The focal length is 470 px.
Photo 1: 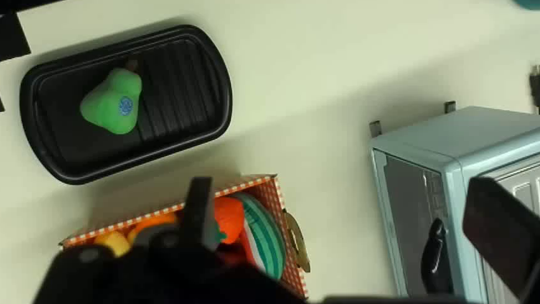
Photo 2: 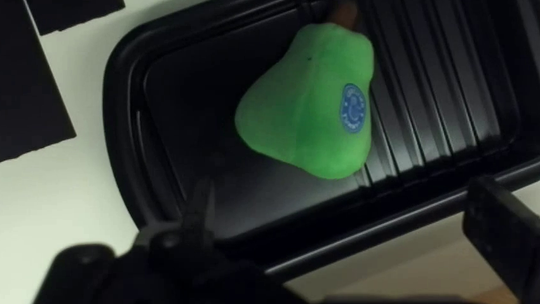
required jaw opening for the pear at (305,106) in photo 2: 0.075 meters
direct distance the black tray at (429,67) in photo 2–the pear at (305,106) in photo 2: 0.104 meters
